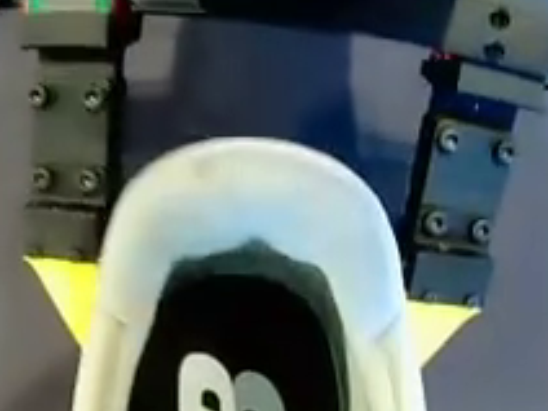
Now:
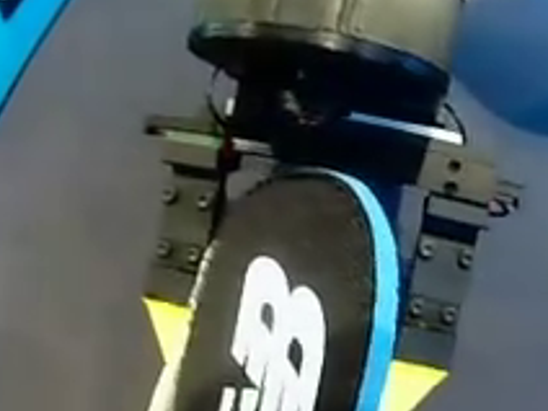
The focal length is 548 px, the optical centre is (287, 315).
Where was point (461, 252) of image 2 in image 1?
[497, 142]
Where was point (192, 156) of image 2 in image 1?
[68, 32]
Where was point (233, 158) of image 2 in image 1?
[132, 24]
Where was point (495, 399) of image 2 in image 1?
[491, 299]
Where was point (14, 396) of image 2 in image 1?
out of view
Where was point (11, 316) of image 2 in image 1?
out of view
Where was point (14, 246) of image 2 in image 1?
out of view
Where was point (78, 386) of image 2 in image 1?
out of view
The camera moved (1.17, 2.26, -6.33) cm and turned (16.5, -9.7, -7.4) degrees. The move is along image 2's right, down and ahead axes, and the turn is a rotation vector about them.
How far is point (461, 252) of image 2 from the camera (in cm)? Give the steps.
Match in image 1: (497, 142)
Lens distortion: too large to triangulate
Depth ≈ 17.9 cm
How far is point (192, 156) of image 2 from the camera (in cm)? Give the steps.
Match in image 1: (68, 32)
Lens distortion: too large to triangulate
Depth ≈ 18.8 cm
